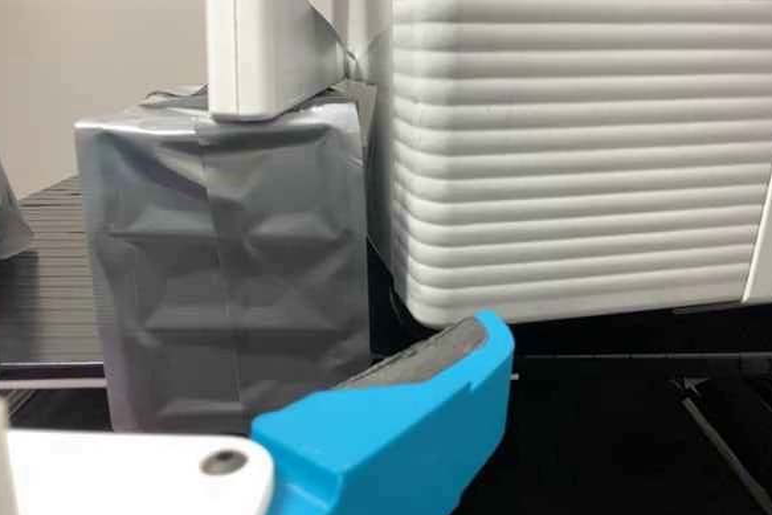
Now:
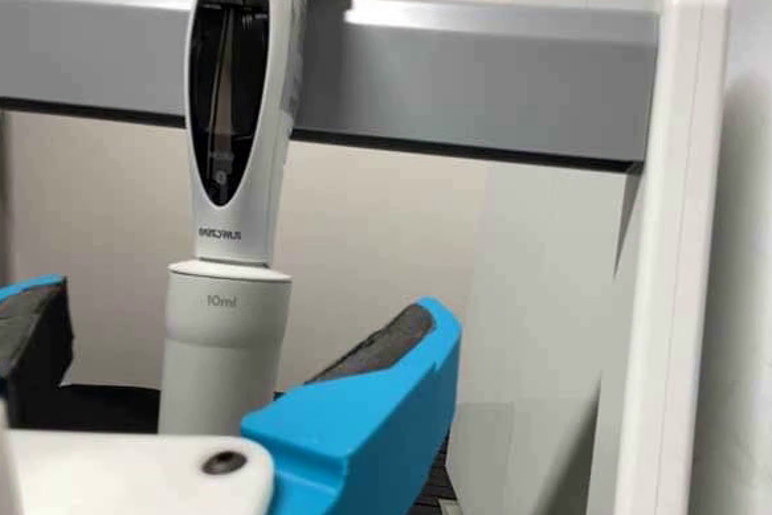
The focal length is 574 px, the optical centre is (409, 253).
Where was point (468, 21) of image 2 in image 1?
out of view
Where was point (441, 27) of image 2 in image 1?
out of view
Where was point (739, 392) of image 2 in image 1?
out of view
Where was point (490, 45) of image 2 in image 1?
out of view
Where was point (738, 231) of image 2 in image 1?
out of view
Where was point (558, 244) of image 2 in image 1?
out of view
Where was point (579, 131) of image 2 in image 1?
out of view
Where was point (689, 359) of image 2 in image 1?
out of view
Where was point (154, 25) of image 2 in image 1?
out of view
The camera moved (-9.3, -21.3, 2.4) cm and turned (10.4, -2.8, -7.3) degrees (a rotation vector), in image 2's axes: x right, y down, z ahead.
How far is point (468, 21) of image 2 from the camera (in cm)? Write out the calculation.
In image 1: out of view, so can't triangulate
Depth by eye: about 19.2 cm
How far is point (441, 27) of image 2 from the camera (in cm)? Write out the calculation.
In image 1: out of view, so can't triangulate
Depth by eye: about 19.2 cm
